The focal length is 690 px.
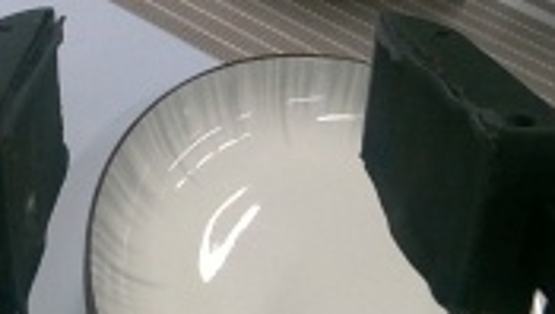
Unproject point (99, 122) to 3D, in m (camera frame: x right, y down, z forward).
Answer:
(-0.076, -0.015, 0.286)

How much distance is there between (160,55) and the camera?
1.045ft

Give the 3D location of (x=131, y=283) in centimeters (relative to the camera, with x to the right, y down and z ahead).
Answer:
(-4.8, 4.1, 22.4)

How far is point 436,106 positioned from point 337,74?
0.20 metres

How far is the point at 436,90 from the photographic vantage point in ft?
0.30

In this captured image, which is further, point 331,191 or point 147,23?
point 147,23

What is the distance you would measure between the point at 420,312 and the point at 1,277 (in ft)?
0.66

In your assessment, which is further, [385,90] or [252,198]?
[252,198]

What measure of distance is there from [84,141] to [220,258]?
78mm

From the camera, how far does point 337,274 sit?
26.0cm

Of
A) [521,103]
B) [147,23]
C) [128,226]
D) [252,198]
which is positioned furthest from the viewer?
[147,23]

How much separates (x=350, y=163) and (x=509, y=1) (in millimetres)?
184

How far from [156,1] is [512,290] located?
28.2 cm

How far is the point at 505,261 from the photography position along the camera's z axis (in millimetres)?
88

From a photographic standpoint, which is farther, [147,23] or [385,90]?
[147,23]

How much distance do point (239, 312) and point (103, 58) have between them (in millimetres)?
137

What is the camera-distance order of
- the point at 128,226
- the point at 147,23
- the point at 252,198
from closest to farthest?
the point at 128,226
the point at 252,198
the point at 147,23

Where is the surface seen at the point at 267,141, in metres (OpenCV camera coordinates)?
(-0.005, -0.007, 0.280)

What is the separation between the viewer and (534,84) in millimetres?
371

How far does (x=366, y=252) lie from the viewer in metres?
0.27

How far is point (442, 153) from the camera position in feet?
0.30

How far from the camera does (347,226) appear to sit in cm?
27.3

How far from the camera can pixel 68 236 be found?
252 millimetres
